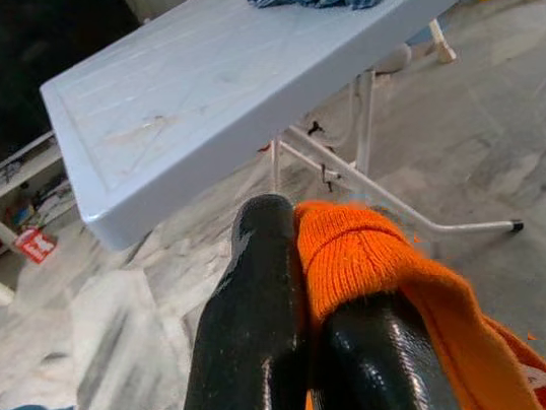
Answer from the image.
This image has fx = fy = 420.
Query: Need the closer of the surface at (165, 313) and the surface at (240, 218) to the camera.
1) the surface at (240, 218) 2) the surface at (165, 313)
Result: 1
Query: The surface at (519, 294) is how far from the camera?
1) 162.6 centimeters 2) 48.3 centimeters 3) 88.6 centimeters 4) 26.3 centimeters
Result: 3
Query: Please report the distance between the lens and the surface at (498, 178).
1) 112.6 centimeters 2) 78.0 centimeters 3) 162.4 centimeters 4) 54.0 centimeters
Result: 1
